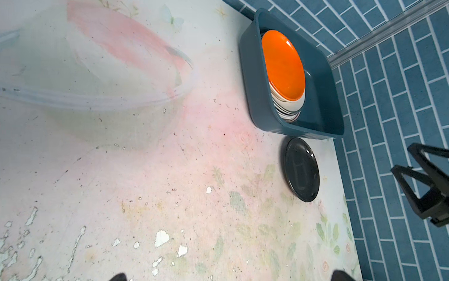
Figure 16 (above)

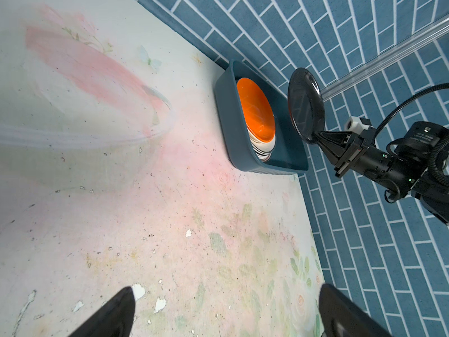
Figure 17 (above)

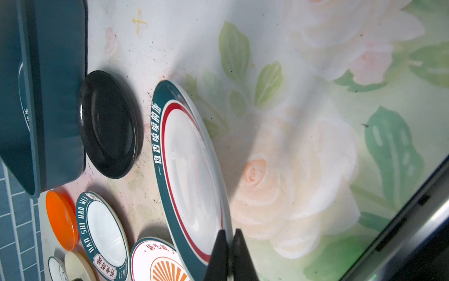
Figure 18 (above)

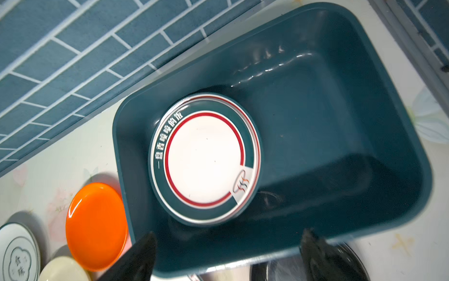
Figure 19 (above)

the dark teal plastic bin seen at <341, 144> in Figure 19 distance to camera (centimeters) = 23.4
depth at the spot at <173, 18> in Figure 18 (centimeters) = 17.7
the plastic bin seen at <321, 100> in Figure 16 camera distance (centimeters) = 64.3
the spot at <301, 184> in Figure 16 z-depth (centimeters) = 50.0
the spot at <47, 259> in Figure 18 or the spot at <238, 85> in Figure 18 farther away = spot at <47, 259> in Figure 18
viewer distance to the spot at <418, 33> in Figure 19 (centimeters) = 24.4
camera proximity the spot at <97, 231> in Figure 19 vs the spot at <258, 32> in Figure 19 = spot at <258, 32> in Figure 19
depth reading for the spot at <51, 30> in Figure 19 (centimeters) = 23.0
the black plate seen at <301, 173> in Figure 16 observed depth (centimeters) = 51.1
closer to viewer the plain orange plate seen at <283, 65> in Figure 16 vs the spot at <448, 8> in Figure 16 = plain orange plate seen at <283, 65> in Figure 16
